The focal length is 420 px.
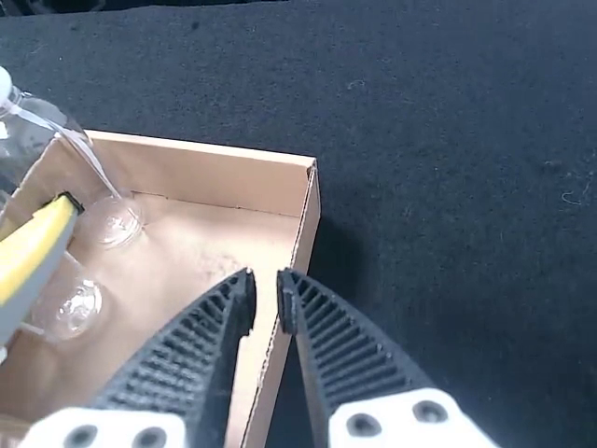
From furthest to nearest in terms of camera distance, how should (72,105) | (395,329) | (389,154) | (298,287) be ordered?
1. (72,105)
2. (389,154)
3. (395,329)
4. (298,287)

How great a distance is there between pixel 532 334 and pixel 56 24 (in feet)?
1.442

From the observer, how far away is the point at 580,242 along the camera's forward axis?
0.216 m

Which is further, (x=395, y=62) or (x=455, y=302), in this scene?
(x=395, y=62)

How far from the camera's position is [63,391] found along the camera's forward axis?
0.701 feet

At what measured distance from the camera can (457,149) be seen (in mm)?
255

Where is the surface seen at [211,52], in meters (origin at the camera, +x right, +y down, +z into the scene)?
(-0.064, -0.129, 0.333)

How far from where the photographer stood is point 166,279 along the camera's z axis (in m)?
0.237

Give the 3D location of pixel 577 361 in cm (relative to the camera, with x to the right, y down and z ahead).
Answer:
(12.7, 6.4, 18.9)

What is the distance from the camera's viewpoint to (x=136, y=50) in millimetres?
346

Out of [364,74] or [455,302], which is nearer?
[455,302]

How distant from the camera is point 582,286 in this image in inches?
8.08

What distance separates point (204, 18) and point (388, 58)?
161mm

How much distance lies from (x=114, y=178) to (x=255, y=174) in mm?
79

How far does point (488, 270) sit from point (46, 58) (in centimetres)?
37.7

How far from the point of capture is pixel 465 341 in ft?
0.655

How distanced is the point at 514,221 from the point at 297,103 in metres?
0.156

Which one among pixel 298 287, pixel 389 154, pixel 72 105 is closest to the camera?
pixel 298 287

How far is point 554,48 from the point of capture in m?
0.286

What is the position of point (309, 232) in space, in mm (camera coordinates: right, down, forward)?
(8, 8, 213)

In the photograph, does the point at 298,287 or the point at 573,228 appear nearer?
the point at 298,287

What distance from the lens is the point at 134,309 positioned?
0.754 ft

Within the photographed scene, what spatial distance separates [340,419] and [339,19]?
321 mm
